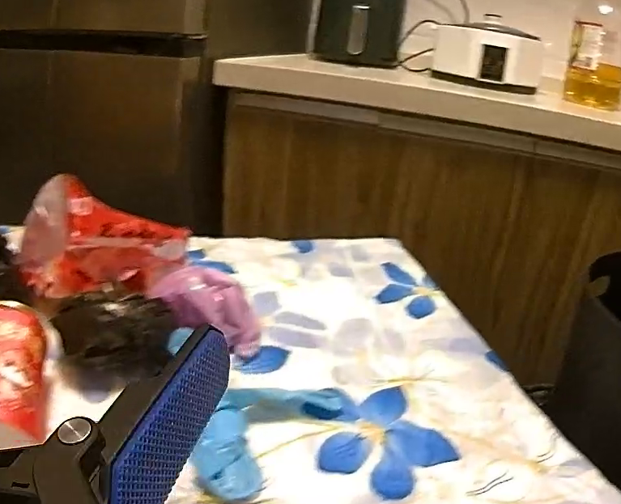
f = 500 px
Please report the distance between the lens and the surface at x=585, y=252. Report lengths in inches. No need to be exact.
34 in or so.
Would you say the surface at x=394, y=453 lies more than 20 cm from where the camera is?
Yes.
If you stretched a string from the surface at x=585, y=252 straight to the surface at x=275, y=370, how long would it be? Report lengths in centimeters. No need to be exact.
approx 76 cm
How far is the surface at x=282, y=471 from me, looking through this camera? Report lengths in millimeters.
The camera is 264 mm from the surface at x=282, y=471.
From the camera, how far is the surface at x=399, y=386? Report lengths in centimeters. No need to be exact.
It's roughly 35 cm from the lens.
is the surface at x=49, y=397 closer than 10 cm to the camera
No.
